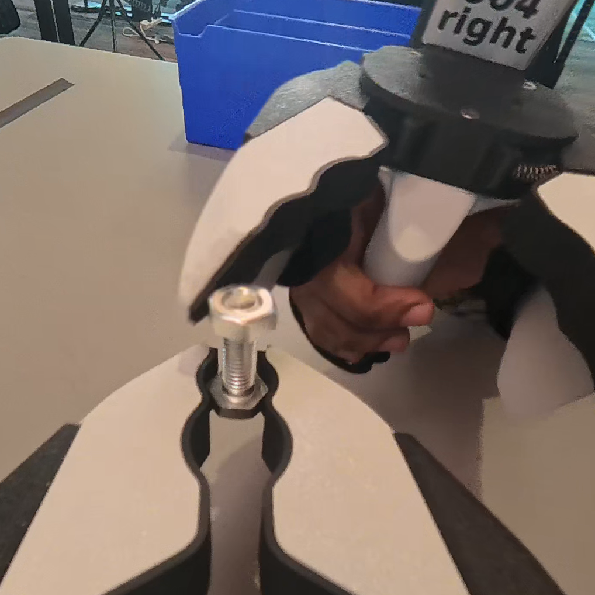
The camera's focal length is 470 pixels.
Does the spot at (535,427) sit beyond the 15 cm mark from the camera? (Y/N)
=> Y
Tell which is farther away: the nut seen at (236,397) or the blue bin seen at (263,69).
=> the blue bin
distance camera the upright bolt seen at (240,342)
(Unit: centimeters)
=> approx. 10.0 cm
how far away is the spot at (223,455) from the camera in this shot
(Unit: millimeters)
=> approx. 222 mm
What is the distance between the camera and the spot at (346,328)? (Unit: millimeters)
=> approx. 203 mm
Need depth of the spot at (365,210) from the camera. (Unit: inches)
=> approx. 7.7 in
